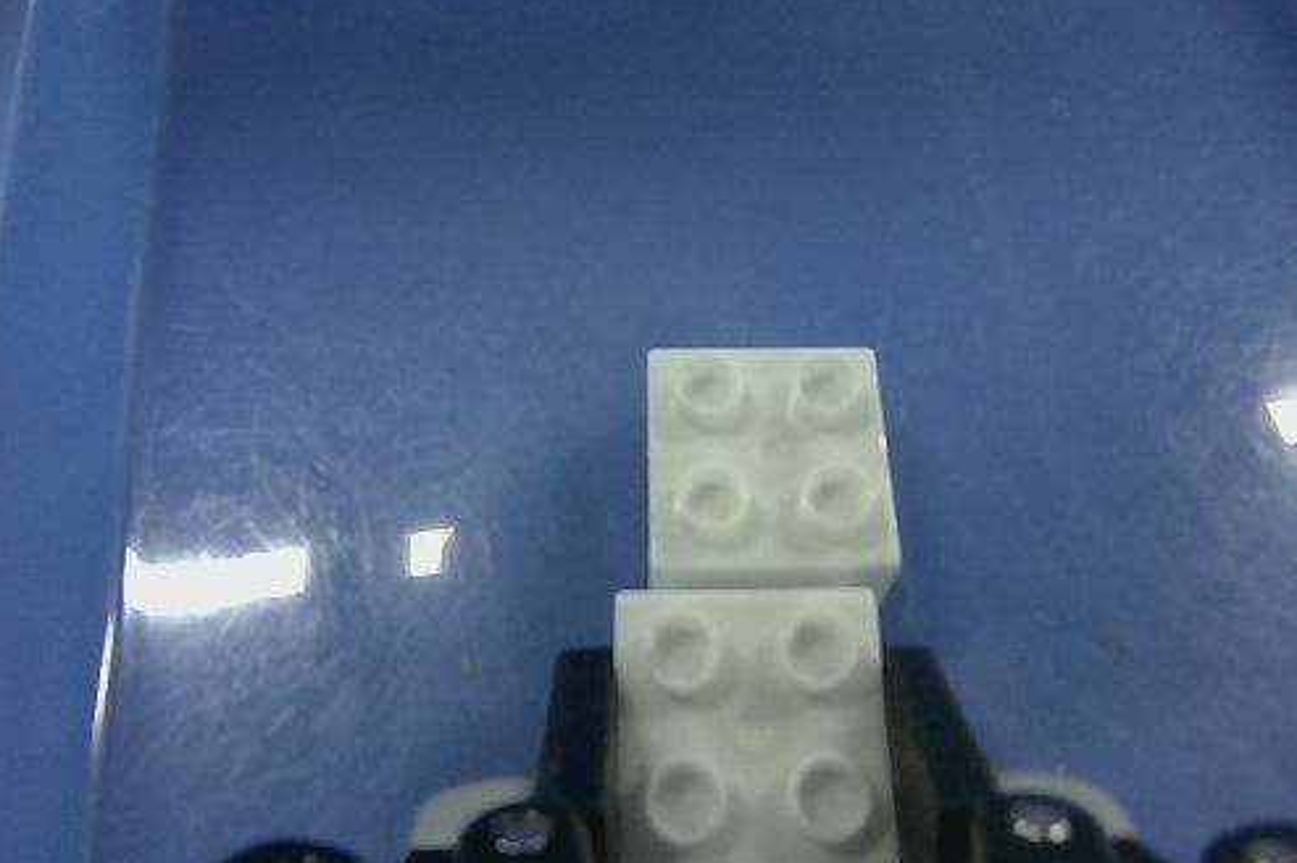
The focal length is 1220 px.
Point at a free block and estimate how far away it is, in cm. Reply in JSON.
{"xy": [769, 472], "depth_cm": 16.2}
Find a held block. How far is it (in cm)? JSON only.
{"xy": [753, 732], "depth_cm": 14.1}
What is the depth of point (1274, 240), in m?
0.209
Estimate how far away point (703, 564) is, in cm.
15.5
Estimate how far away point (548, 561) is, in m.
0.175
